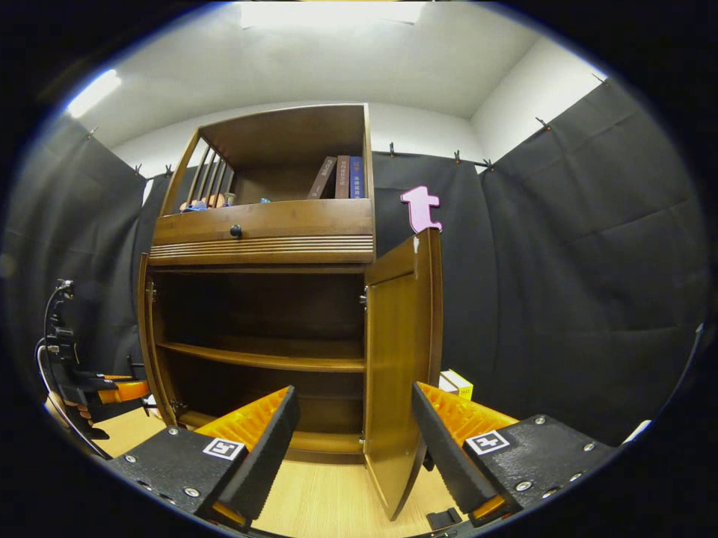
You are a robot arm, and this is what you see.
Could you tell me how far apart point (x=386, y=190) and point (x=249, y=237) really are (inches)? ~32.4 in
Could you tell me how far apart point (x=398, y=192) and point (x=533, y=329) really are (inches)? ~37.8 in
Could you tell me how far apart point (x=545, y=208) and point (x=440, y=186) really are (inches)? ~22.7 in
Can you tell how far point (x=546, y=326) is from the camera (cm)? ~73.1 cm
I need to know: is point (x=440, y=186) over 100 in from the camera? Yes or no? no
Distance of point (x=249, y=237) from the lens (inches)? ~18.7 in
